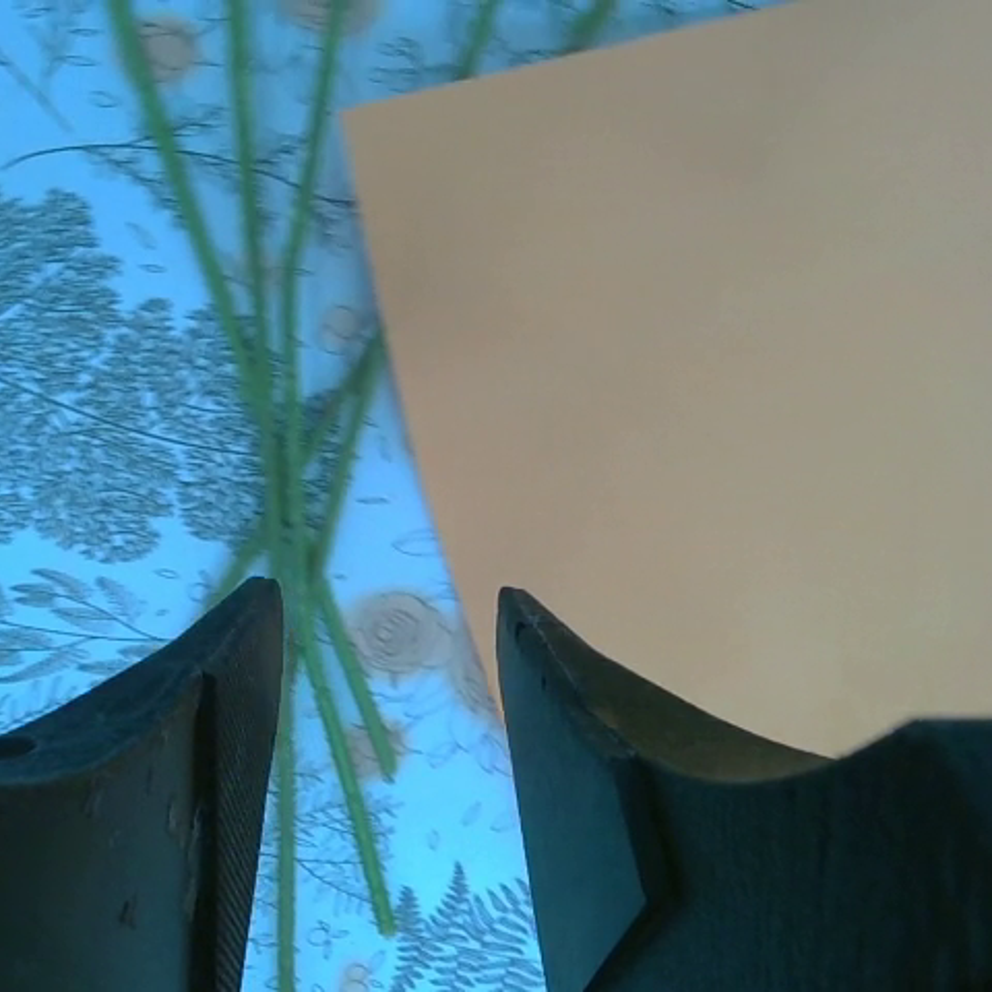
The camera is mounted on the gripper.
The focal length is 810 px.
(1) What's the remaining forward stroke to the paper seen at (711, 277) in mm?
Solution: 148 mm.
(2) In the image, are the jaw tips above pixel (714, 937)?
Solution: Yes.
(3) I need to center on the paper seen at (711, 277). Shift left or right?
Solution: Right.
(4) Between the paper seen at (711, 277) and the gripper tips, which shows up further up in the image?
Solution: The paper seen at (711, 277).
